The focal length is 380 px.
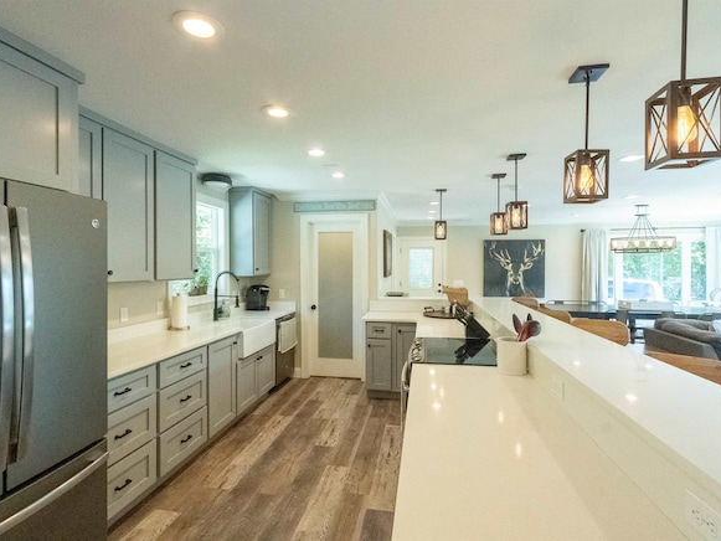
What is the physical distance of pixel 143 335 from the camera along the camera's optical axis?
2.98m

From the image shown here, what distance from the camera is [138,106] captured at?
218cm

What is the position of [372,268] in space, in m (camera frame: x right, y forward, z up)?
(0.16, 4.94, 0.02)

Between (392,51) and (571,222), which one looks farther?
(571,222)

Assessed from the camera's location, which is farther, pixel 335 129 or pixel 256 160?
pixel 256 160

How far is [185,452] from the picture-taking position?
265 cm

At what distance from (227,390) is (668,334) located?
437cm

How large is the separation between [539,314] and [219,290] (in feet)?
10.6

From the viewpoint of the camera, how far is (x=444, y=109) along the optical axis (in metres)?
2.27

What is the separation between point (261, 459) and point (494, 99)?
9.56 ft

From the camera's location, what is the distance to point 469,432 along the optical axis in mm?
1281

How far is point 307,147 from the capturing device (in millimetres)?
2925

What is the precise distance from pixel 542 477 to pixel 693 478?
35 centimetres

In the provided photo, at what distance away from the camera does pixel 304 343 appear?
5008 mm

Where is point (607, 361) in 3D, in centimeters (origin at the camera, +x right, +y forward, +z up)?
(93, 145, -34)

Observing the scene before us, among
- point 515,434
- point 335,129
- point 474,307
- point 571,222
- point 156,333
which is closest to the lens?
point 515,434

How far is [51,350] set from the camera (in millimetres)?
1484

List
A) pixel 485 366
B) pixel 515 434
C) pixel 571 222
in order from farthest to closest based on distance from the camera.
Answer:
pixel 571 222
pixel 485 366
pixel 515 434

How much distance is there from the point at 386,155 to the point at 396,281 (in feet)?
17.1

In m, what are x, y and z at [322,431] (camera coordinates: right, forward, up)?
(-0.35, 3.38, -1.44)

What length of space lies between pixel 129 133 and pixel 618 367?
119 inches

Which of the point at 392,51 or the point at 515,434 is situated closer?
the point at 515,434

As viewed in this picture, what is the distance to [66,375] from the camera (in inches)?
60.9
